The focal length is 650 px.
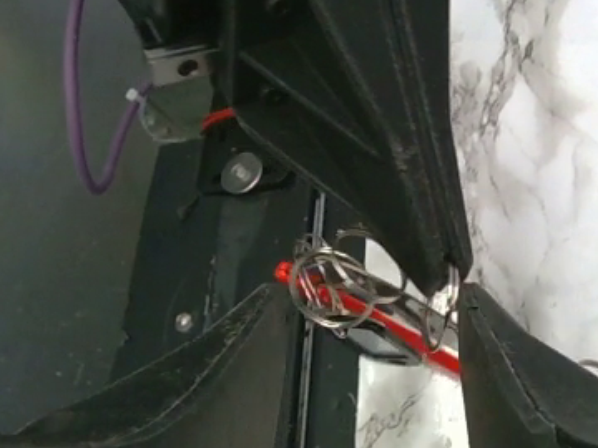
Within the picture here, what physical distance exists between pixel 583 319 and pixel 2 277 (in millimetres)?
404

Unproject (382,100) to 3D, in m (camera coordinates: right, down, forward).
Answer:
(0.019, -0.028, 0.146)

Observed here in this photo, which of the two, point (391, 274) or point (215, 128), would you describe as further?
point (215, 128)

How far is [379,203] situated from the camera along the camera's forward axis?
165mm

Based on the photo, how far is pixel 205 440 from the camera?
9.0 cm

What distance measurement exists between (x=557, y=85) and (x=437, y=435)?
0.681 feet

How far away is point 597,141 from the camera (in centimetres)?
33.6

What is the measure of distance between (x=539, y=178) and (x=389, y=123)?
0.23m

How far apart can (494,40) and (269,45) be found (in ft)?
0.87

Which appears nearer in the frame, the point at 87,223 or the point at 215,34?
the point at 215,34

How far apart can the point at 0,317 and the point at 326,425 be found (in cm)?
26.5

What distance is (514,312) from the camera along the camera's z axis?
1.052ft

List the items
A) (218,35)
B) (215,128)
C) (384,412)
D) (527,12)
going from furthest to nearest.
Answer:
(215,128) → (527,12) → (384,412) → (218,35)

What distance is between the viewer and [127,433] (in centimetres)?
7.3

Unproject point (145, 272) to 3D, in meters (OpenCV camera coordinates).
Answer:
(-0.098, 0.032, 0.442)

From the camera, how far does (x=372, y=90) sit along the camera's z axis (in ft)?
0.47

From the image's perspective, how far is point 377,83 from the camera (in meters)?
0.14

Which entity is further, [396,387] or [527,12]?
[527,12]

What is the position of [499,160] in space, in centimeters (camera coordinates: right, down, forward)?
(11.4, -3.6, 36.0)

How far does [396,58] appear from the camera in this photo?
5.73 inches

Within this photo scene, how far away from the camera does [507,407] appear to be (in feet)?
0.27

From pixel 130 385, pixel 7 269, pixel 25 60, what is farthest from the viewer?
pixel 25 60

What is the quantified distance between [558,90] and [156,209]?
0.27 meters
